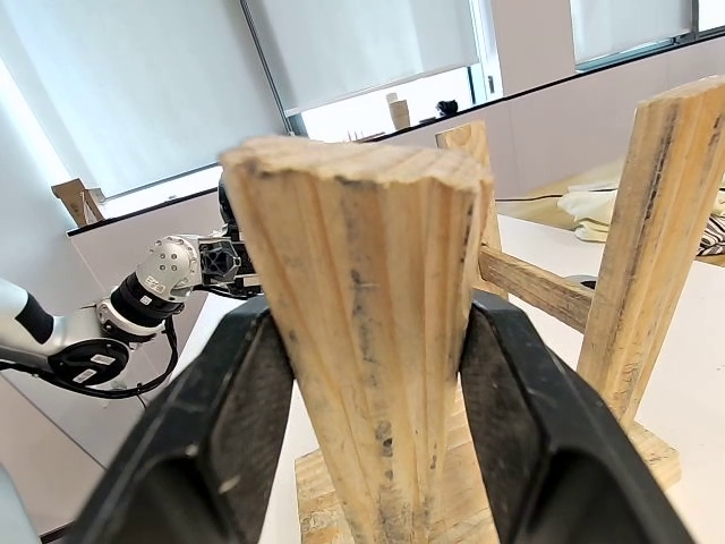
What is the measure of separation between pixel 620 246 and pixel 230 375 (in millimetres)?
147

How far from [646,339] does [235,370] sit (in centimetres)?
18.1

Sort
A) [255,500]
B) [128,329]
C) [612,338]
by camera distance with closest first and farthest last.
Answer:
[255,500]
[612,338]
[128,329]

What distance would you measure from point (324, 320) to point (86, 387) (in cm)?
43.8

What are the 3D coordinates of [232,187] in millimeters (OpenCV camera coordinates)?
(-24, -17, 60)

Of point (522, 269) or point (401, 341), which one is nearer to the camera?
point (401, 341)

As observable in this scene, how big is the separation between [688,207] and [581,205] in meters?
0.506

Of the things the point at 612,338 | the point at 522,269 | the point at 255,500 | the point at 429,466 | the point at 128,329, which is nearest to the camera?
the point at 255,500

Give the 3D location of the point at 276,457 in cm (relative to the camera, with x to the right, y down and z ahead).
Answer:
(-2.0, 3.8, 7.4)

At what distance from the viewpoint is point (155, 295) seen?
0.357 meters

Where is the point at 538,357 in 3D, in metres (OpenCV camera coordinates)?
(0.030, 0.013, 0.062)

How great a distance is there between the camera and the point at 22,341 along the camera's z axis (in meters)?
0.324

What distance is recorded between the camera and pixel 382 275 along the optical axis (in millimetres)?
64

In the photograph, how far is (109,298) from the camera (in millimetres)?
364

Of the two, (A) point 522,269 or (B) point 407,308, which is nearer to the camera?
(B) point 407,308

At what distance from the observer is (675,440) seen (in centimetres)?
23.9

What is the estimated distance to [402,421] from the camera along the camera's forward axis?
83mm

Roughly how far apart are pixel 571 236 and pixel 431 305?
2.006 ft

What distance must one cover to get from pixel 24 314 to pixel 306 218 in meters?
0.413

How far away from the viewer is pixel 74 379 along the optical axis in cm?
36.1

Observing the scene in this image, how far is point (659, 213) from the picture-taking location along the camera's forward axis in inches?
4.71

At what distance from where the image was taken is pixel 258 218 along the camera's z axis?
0.203 ft

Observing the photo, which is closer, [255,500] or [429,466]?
[255,500]
